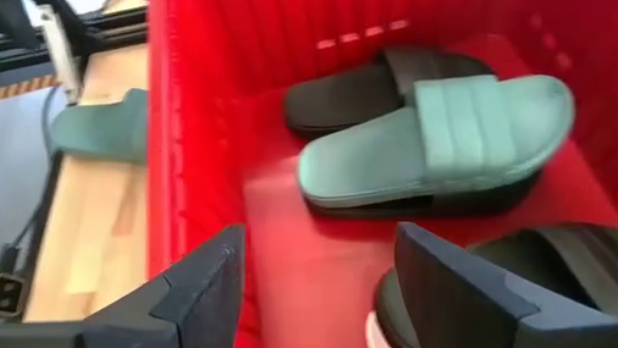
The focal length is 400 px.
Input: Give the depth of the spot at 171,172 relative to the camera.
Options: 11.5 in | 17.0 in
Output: 11.5 in
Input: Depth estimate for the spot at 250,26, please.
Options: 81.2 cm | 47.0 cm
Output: 47.0 cm
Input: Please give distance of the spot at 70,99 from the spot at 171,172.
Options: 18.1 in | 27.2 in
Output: 18.1 in
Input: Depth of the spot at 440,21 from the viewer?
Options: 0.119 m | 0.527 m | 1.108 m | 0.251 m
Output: 0.527 m
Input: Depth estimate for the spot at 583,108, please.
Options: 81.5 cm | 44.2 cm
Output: 44.2 cm
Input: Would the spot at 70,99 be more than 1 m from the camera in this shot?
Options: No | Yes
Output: No
